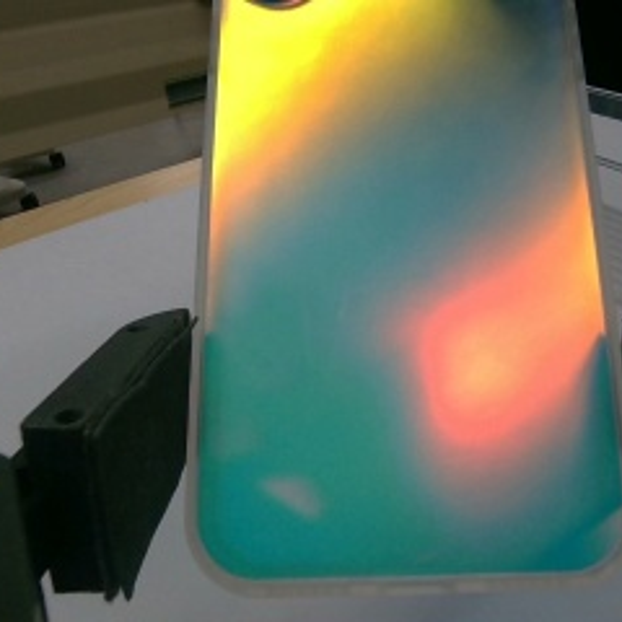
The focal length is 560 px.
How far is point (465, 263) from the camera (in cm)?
9.7
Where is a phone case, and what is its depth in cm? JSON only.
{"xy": [405, 296], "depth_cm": 9.6}
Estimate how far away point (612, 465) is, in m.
0.087
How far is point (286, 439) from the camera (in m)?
0.091
